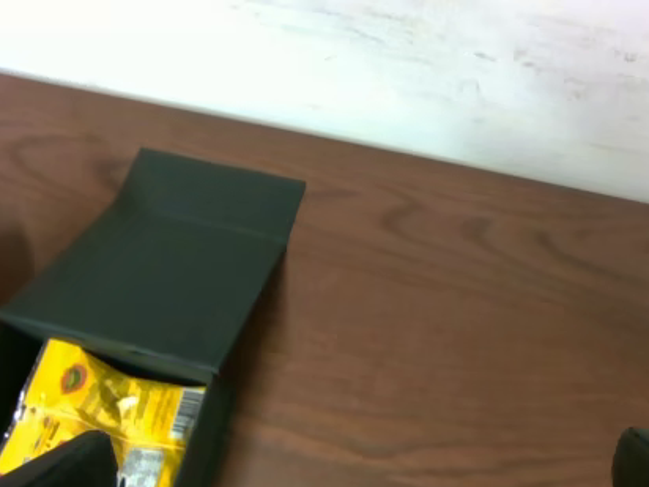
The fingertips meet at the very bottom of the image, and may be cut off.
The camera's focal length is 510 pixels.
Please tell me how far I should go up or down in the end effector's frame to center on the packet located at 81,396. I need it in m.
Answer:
down 0.199 meters
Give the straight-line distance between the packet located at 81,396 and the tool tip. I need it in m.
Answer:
about 0.418 meters
